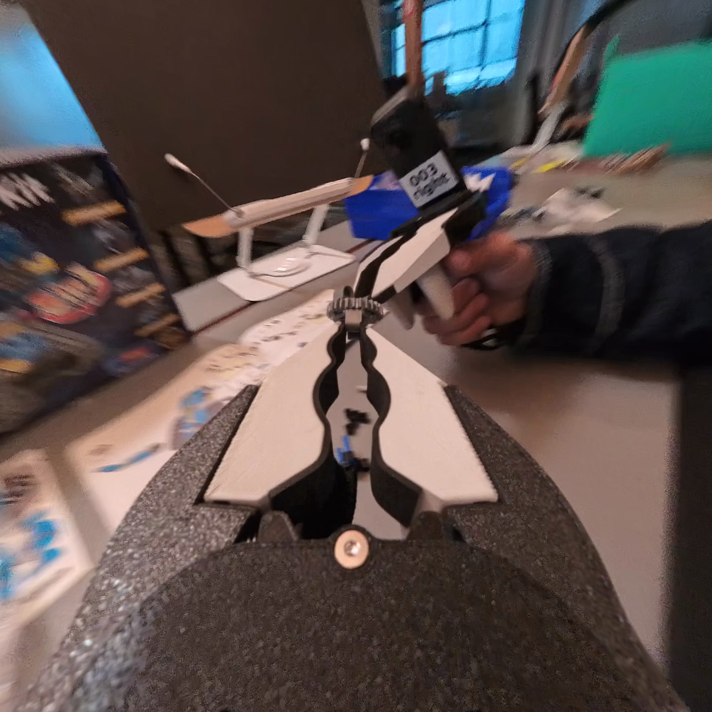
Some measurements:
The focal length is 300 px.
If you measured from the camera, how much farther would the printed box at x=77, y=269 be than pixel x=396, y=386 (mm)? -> Approx. 195 millimeters.
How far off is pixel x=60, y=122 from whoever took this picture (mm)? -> Approx. 2558 millimeters.
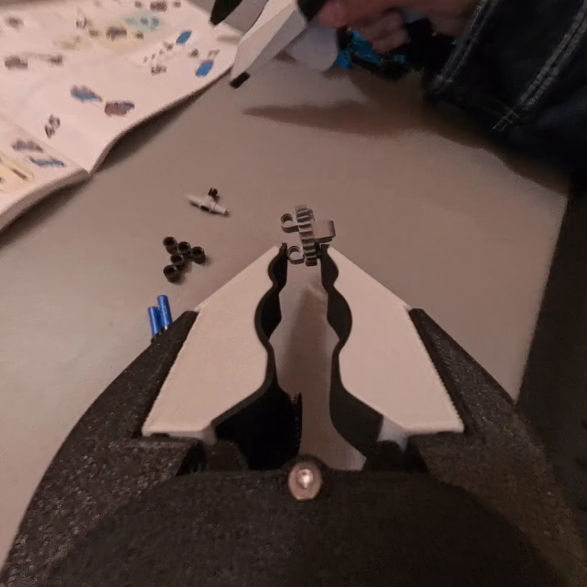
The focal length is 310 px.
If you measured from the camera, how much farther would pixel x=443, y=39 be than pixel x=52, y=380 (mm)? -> Approx. 72 millimeters.
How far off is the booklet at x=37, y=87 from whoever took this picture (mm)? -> Approx. 193 millimeters.
